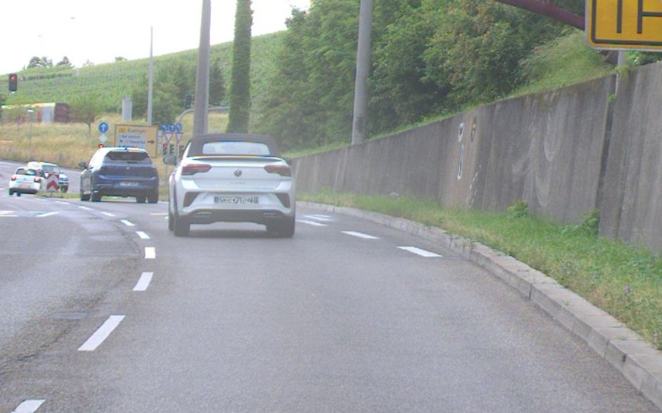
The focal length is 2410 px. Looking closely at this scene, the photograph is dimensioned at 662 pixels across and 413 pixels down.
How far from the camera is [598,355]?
16667 mm

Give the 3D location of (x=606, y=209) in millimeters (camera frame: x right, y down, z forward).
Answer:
(3482, 40, 30348)

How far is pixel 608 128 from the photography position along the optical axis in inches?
1220

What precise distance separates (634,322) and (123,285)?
6.84 m

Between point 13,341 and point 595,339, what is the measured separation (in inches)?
169

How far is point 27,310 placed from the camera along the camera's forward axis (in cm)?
1997

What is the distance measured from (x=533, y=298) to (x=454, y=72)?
3601cm

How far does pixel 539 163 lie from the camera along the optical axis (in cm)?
3756

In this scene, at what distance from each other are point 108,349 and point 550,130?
68.3 ft

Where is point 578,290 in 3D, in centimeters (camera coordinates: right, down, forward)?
(222, 75, 2156)

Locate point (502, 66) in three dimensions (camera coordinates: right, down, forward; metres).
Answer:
(3.77, -3.05, 52.64)

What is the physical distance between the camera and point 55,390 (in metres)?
13.9

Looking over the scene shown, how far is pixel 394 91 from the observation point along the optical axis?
65008 mm

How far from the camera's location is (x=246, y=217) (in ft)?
113

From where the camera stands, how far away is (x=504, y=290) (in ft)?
75.7

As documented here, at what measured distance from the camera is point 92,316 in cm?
1936
